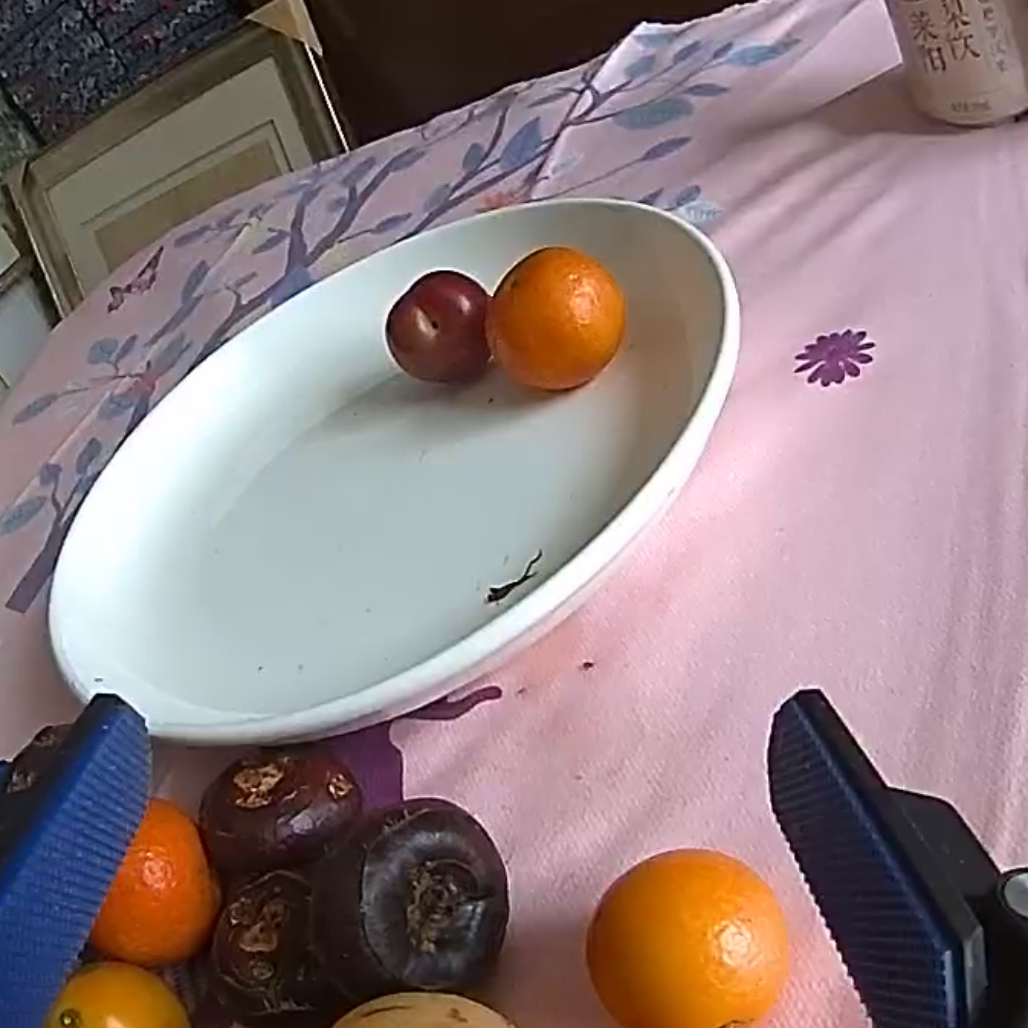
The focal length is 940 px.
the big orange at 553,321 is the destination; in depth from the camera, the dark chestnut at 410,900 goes farther
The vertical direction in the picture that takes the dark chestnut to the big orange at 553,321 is up.
